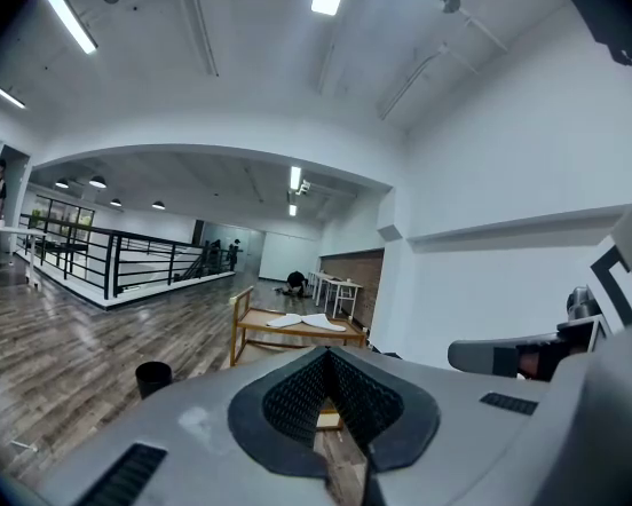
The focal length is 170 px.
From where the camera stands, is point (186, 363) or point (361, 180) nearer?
point (186, 363)

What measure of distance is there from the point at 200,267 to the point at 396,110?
17.389 feet

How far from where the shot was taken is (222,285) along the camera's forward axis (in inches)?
176.56

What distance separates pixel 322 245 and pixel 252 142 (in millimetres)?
4608

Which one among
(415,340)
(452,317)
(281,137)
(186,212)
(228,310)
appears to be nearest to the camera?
(452,317)

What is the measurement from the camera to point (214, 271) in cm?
510.5

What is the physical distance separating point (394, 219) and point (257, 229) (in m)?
4.643

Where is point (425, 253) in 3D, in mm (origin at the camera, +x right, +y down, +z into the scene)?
(1233, -4, 1760)

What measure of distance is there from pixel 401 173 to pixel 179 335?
10.751ft

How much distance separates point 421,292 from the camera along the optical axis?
1.696 metres

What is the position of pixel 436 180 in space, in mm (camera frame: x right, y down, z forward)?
(1247, -778, 1520)

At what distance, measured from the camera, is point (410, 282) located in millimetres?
1865

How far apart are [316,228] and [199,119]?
463.0 centimetres

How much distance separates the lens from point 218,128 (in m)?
1.679

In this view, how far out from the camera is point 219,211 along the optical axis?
17.180 ft

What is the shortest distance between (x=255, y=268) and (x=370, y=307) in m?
4.260

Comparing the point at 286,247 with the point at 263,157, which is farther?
the point at 286,247

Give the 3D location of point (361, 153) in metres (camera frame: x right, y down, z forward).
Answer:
(0.543, -1.225, 1.948)

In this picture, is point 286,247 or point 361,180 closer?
point 361,180

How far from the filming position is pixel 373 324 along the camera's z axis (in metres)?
2.137

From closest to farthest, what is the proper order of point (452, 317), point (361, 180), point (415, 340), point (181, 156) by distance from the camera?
point (452, 317), point (415, 340), point (361, 180), point (181, 156)

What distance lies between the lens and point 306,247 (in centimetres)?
606.6

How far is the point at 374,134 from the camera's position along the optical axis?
1992mm
